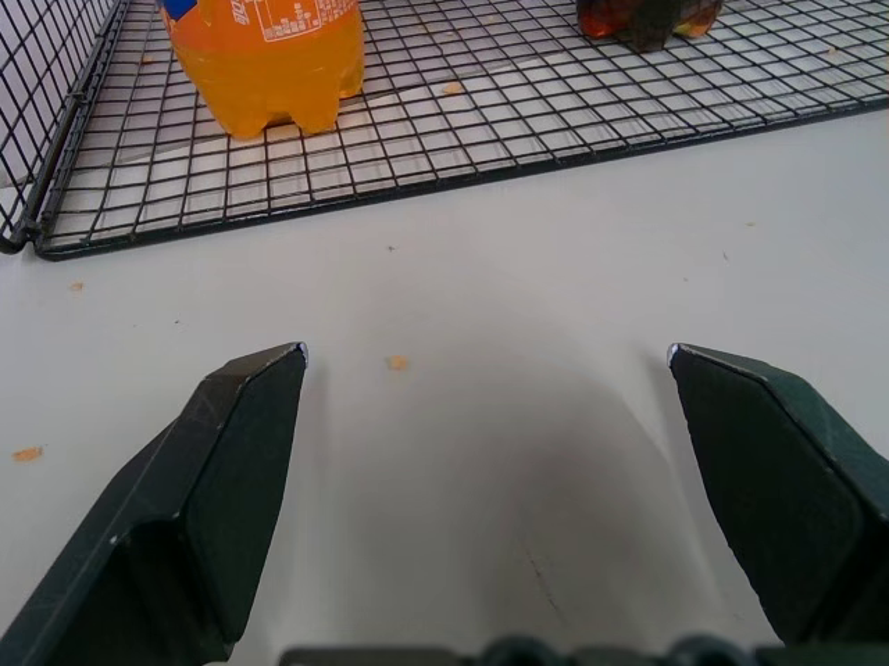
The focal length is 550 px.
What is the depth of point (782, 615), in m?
0.069
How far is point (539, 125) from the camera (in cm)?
18.8
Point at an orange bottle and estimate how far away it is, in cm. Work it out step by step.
Pixel: (271, 61)
Opposite edges: (185, 69), (363, 69)
Span in the image = 363 − 185 = 178 px
True span ≈ 5.8 cm
Distance from the camera = focal length × true span / span in the image = 550 × 5.8 / 178 = 17.9 cm
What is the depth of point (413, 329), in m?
0.131
